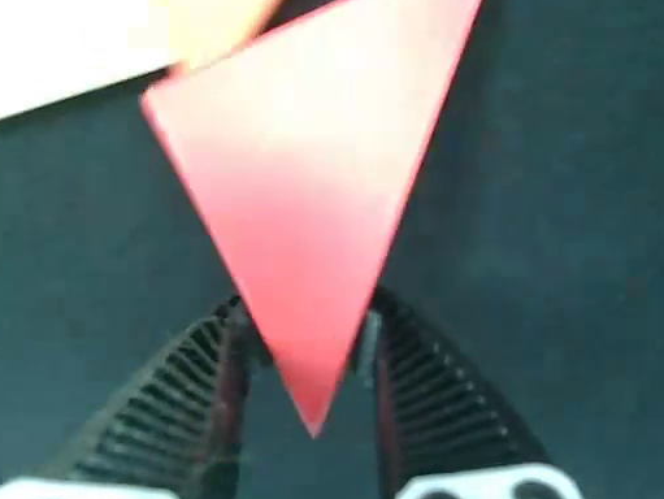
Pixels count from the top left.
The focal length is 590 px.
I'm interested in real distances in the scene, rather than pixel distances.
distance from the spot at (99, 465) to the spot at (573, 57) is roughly 0.113 m
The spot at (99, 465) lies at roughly 0.083 m from the camera.
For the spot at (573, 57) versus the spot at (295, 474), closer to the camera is the spot at (573, 57).
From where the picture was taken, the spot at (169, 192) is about 0.139 m away.
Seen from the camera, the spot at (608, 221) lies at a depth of 0.138 m.
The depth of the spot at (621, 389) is 0.164 m.
